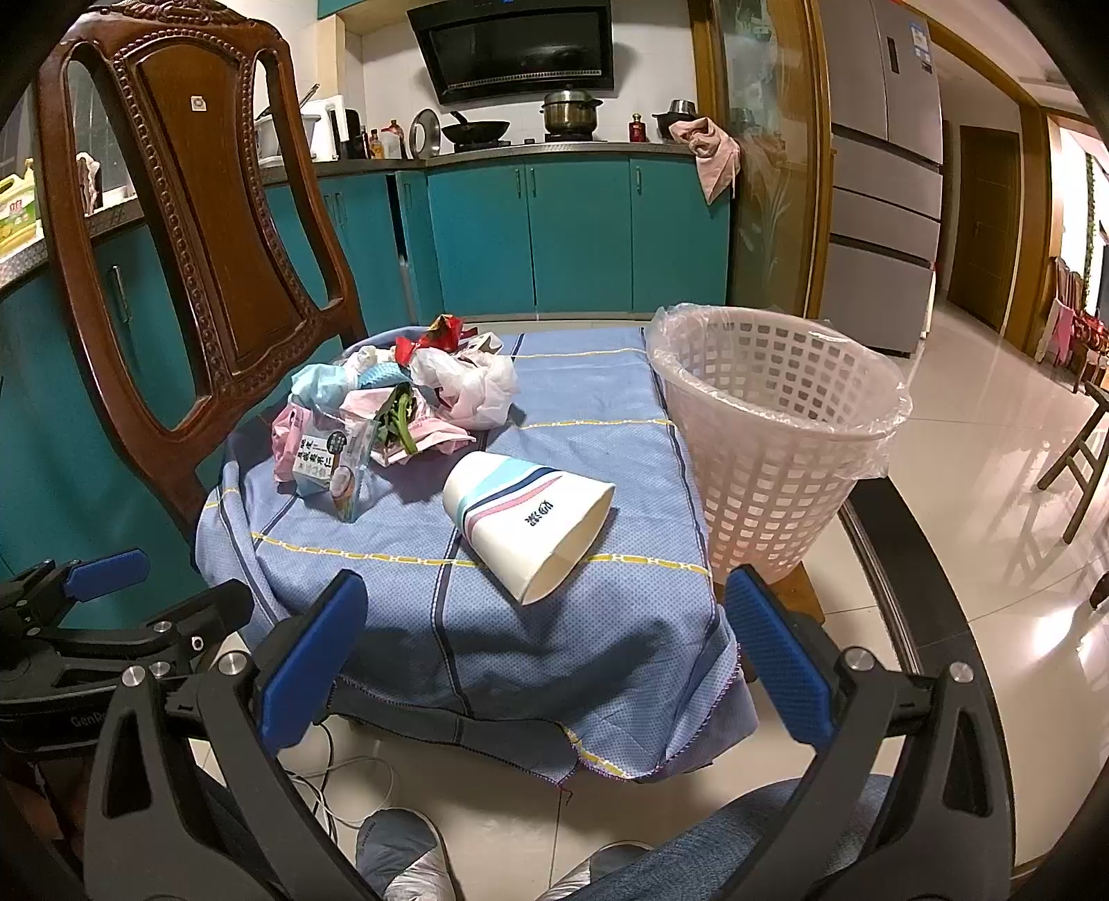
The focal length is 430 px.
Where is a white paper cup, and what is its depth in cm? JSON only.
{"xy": [529, 520], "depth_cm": 23.0}
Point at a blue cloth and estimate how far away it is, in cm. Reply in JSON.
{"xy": [617, 674], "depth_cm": 23.0}
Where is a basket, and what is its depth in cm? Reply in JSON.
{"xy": [756, 448], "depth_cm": 31.5}
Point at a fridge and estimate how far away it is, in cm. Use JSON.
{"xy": [860, 273], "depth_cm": 133.5}
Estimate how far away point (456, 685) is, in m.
0.248
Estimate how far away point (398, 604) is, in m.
0.238
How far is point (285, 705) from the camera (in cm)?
6.1
